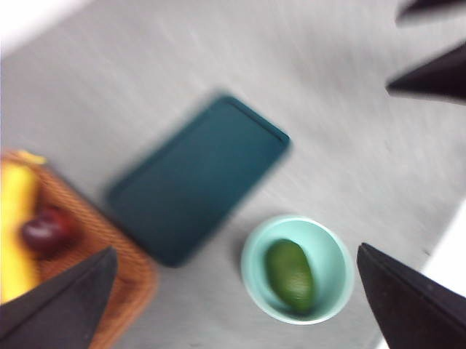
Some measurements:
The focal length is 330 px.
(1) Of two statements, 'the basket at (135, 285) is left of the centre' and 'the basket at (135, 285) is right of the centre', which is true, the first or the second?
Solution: the first
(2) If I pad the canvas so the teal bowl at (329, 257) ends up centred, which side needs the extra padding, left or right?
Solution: right
